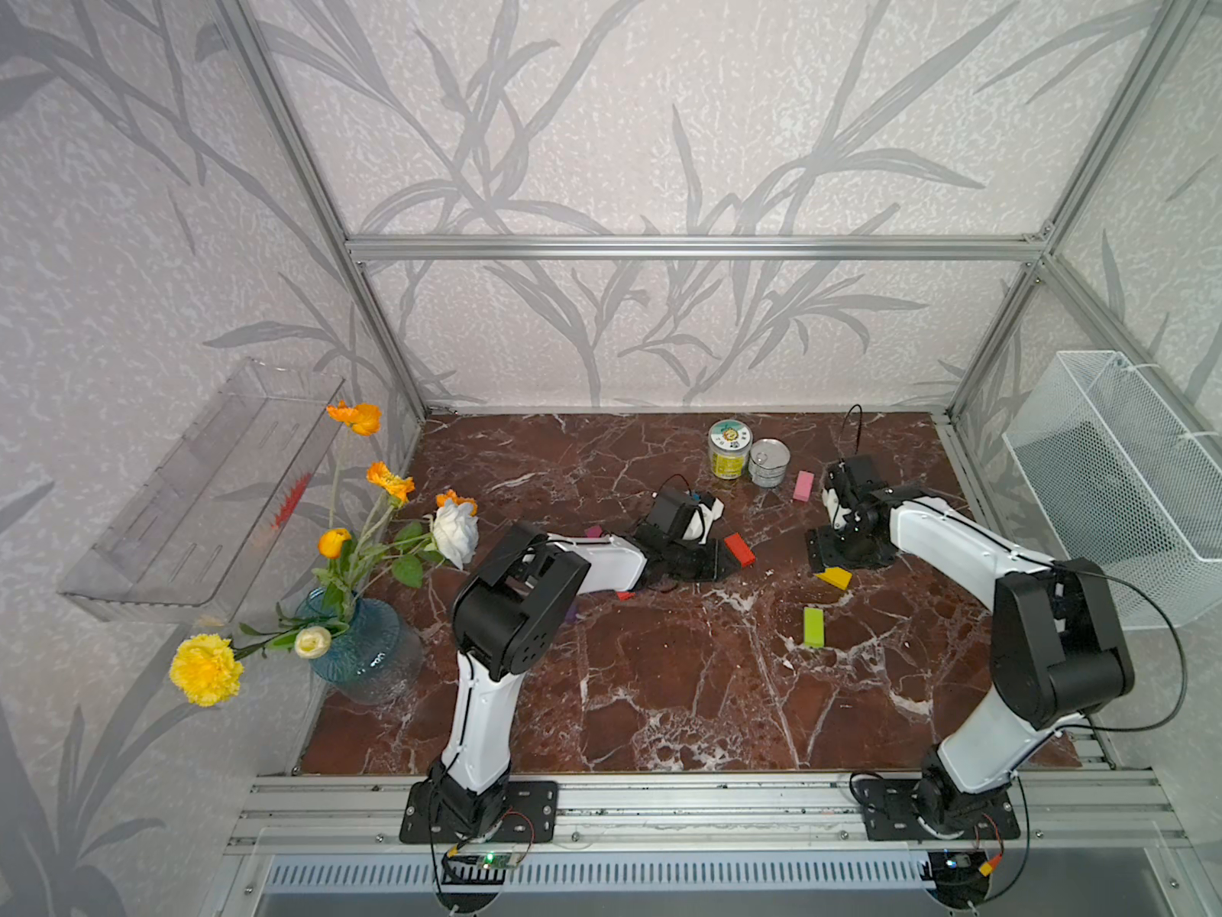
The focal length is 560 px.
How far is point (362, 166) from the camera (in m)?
0.87
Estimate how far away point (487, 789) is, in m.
0.64
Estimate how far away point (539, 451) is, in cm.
116.9
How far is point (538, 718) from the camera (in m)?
0.83
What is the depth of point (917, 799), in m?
0.74
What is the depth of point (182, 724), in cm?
66.9
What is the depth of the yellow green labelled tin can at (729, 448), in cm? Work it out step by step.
Edges: (729, 416), (729, 481)
True span ≈ 12.6 cm
Span in pixels = 481 - 416 = 65 px
Depth = focal length · true span / span in pixels = 560 · 12.6 / 65 = 108.6 cm
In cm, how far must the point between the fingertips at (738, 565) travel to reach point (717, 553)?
10.9
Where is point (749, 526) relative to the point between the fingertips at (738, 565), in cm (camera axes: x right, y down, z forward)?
3.2, -5.5, 9.1
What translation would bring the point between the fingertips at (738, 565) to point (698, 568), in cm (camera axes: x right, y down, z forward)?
-7.4, -1.2, -8.7
